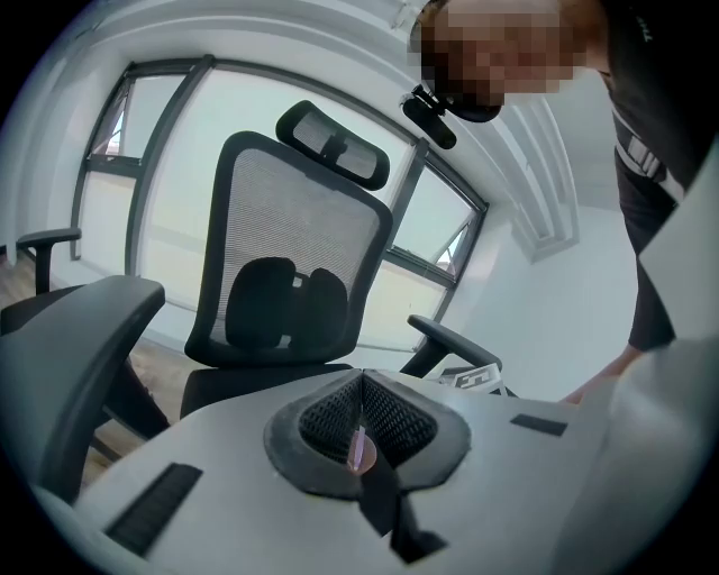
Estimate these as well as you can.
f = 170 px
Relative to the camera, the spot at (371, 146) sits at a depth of 478 mm.
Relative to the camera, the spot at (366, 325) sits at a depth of 1371 mm.
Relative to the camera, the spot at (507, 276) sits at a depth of 1386 mm.
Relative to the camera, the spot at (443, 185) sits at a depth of 1268 mm.
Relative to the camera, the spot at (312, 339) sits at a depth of 477 mm.
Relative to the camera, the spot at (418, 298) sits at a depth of 1481 mm.
